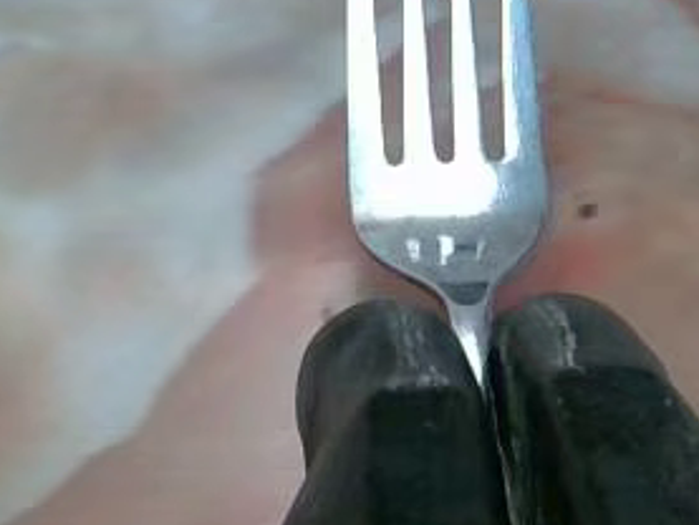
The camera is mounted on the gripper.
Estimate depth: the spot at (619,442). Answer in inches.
2.9 in
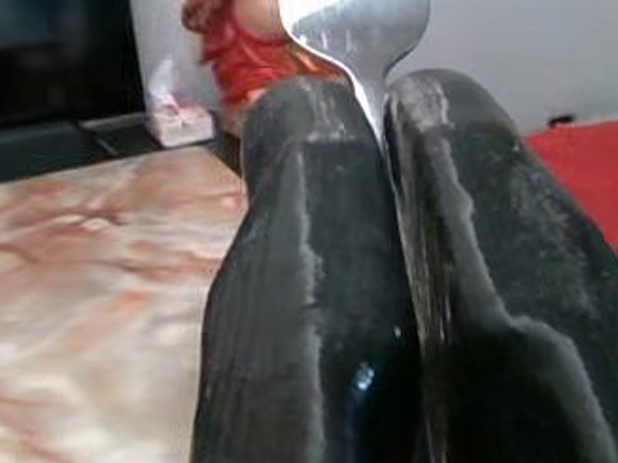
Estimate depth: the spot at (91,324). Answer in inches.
19.5 in
